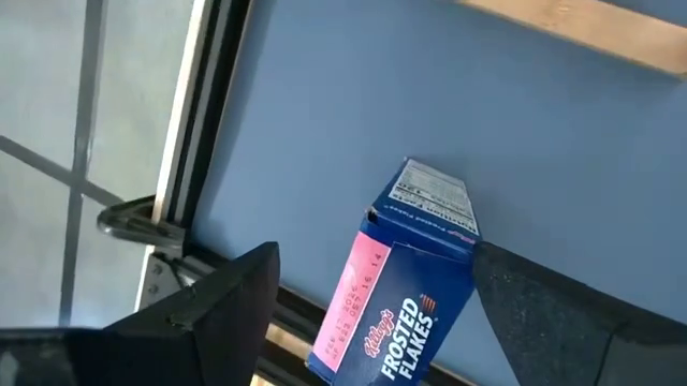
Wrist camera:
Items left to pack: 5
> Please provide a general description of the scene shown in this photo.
A small dark blue Kellogg's Frosted Flakes box with a pink strip on its side is positioned between the two dark fingers of a gripper. Beneath it is a flat blue-grey surface with dark metal framing and light wooden pieces at its edges. At the left, a pale grey floor crossed by dark lines is visible.
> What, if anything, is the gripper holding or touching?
Seemingly the cereal box
> Determine whether the spot at pixel (303, 50) is positioned at a distance of less than 0.092m from the camera. True or false?
false
> how far is the blue cereal box at (413, 284) from the spot at pixel (353, 235) in real life
Answer in m.
~0.131m
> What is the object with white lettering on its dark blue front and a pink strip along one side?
It is a box of Kellogg's Frosted Flakes cereal.
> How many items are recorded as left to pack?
There are 5 items left to pack.
> Is the spot at pixel (624, 186) further away from the camera than the blue cereal box at (413, 284)? True or false?
true
